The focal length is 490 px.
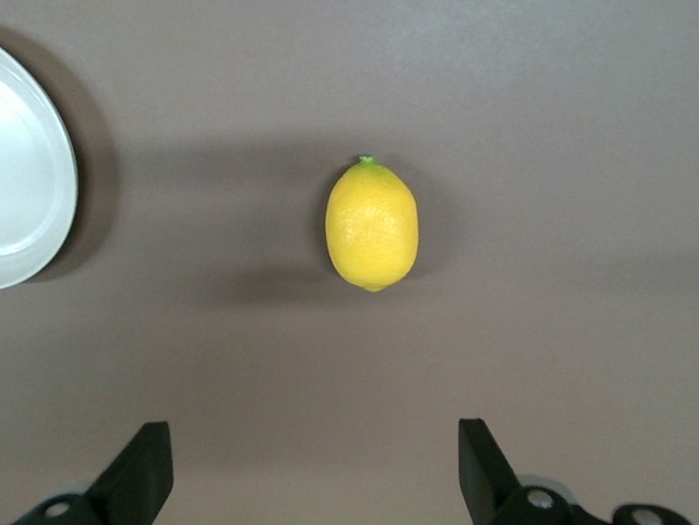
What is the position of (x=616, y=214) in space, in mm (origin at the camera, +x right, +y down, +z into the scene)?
(195, -35, 356)

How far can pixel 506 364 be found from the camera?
0.40 meters

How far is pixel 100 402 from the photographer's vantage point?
44.1cm

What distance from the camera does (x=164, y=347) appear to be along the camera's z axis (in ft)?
1.37

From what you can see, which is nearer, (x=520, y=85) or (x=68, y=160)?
(x=520, y=85)

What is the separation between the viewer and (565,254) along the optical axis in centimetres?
36.9

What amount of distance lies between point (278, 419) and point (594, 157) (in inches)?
13.04

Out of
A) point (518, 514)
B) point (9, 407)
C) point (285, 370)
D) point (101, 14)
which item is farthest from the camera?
point (9, 407)

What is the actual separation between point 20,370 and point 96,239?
154mm

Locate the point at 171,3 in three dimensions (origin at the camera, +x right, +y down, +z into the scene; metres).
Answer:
(-0.121, -0.176, 0.325)

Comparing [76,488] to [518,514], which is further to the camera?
[76,488]

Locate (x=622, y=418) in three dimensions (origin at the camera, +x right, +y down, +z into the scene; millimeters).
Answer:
(231, 131, 415)

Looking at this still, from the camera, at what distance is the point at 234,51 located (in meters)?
0.33

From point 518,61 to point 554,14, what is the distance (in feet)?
0.12

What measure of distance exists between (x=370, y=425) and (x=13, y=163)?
356 mm

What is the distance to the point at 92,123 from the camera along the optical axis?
14.00 inches

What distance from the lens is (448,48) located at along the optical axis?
0.33m

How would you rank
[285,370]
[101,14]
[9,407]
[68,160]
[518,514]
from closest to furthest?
[518,514]
[101,14]
[68,160]
[285,370]
[9,407]

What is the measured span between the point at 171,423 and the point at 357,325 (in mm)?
197

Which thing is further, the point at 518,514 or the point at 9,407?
the point at 9,407

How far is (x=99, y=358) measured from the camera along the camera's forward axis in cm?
42.5

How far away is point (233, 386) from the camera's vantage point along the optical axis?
1.399 ft

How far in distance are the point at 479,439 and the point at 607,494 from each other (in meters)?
0.40
